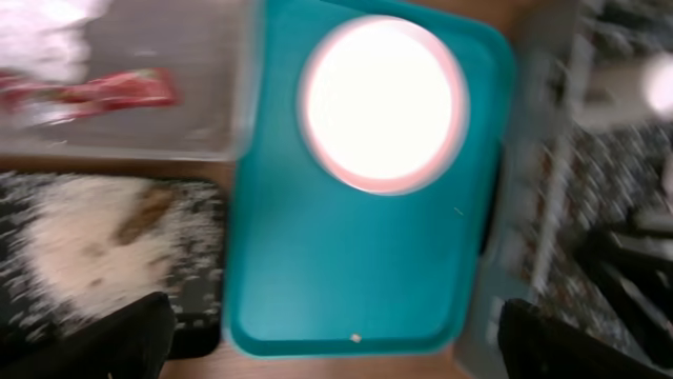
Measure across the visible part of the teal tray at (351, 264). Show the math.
Actual size ≈ 30.5 cm
Opposite edges: (239, 165), (489, 202)
Size in pixels = √((489 - 239)² + (202 - 165)²) = 253 px
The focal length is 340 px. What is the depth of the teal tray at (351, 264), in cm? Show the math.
Distance = focal length × actual size / size in pixels = 340 × 30.5 / 253 = 41.0 cm
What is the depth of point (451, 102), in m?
0.397
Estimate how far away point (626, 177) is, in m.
0.468
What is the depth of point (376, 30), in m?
0.358
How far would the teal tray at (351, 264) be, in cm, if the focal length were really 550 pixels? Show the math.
Distance = focal length × actual size / size in pixels = 550 × 30.5 / 253 = 66.3 cm
